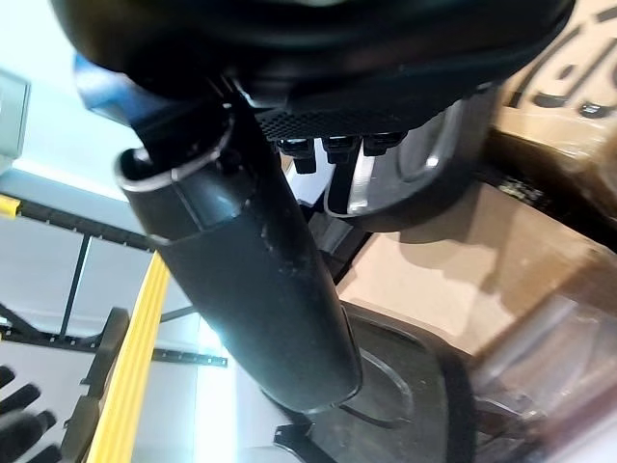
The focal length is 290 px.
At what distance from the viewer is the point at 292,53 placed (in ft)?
0.164

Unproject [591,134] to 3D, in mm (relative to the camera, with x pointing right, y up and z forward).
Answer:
(158, 56, 159)

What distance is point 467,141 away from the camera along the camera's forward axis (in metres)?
0.217

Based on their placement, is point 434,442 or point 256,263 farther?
point 434,442

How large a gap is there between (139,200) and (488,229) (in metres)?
0.249

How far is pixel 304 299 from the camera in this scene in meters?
0.074

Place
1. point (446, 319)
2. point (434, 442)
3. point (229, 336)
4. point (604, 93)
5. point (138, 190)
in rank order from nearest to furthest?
point (138, 190)
point (229, 336)
point (604, 93)
point (434, 442)
point (446, 319)

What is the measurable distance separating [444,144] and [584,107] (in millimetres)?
78

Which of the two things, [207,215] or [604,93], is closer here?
[207,215]

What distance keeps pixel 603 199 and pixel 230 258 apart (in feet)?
0.774

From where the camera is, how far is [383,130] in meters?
0.082

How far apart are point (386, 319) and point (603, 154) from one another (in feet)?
0.563

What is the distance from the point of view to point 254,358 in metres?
0.082

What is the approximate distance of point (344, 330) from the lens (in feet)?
0.299

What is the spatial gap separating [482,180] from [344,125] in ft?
0.723

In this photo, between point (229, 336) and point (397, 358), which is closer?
point (229, 336)

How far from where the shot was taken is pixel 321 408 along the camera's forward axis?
100mm

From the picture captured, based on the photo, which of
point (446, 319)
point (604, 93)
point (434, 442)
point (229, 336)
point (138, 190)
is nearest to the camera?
point (138, 190)

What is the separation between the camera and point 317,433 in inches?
10.71

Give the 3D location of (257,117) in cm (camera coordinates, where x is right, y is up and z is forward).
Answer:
(-1.2, 2.9, 7.1)

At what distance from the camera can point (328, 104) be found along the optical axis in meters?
0.063

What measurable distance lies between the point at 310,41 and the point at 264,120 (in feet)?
0.092

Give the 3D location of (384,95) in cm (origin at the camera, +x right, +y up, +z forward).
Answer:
(1.6, 2.9, 6.1)
